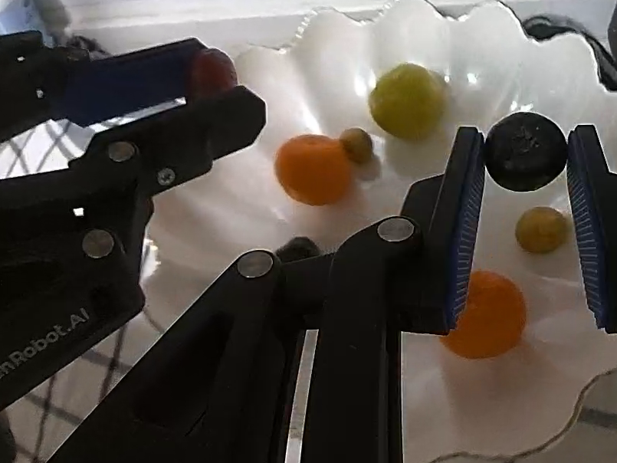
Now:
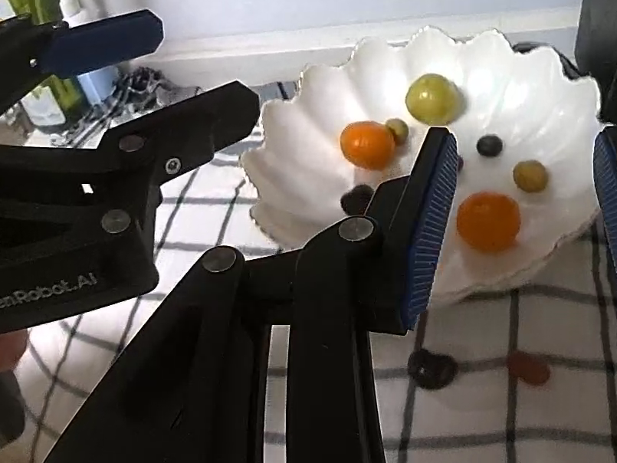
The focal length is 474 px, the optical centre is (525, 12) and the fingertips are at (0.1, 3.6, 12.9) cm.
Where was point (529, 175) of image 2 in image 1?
[543, 229]
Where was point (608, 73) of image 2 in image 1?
out of view
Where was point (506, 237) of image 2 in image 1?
[506, 337]
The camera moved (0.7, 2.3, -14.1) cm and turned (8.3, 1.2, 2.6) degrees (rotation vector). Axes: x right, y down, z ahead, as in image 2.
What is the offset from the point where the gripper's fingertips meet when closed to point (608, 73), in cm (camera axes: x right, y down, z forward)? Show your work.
Same point in image 1: out of view, so can't triangulate
Depth by eye: about 37.7 cm
Right of the camera: about 6.7 cm
Down from the camera: about 5.0 cm
From the fingertips = (right, down, depth) - fingertips = (6.7, 5.0, 37.7) - (0.1, 3.6, 12.9) = (6.6, 1.4, 24.8) cm
Between the fingers? no
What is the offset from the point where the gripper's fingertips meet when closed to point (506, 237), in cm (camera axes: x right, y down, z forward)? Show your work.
Same point in image 1: (506, 337)
Lens distortion: too large to triangulate
Depth by eye: about 29.4 cm
Right of the camera: about -1.3 cm
Down from the camera: about 15.2 cm
From the fingertips = (right, down, depth) - fingertips = (-1.3, 15.2, 29.4) - (0.1, 3.6, 12.9) = (-1.4, 11.6, 16.5) cm
Between the fingers? no
